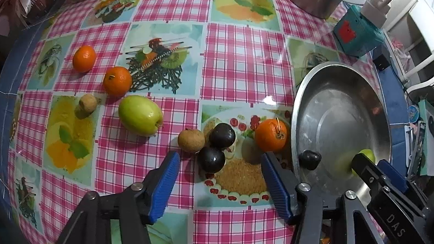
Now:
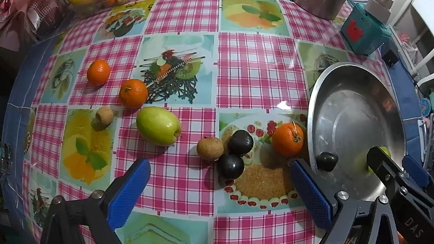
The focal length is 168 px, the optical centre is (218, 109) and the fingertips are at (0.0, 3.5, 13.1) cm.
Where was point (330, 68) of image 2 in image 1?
[319, 66]
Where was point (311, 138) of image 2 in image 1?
[295, 136]
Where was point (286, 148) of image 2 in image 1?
[269, 144]
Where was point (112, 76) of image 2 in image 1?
[97, 63]
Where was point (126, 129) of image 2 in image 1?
[109, 117]
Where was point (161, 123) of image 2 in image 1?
[143, 112]
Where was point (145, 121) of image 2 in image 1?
[127, 111]
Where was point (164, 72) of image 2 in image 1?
[150, 60]
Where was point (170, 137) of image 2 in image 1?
[151, 127]
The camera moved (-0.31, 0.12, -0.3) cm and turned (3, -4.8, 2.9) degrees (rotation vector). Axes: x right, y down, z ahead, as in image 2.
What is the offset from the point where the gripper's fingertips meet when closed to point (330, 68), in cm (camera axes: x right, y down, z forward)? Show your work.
In image 1: (319, 66)
Lens distortion: too large to triangulate
Depth ≈ 18.4 cm
Right of the camera ≈ 15.0 cm
Down from the camera ≈ -5.5 cm
From the fingertips = (right, down, depth) − fingertips = (15.0, -5.5, 18.4) − (0.0, 3.5, 13.1) = (15.0, -9.0, 5.3) cm
Is that point where the fingertips would close? no
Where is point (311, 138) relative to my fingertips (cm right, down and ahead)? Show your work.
In image 1: (295, 136)
Lens distortion: too large to triangulate
Depth ≈ 15.3 cm
Right of the camera ≈ 9.6 cm
Down from the camera ≈ 3.0 cm
From the fingertips = (right, down, depth) − fingertips = (9.6, 3.0, 15.3) − (0.0, 3.5, 13.1) = (9.6, -0.5, 2.2) cm
Is that point where the fingertips would close? no
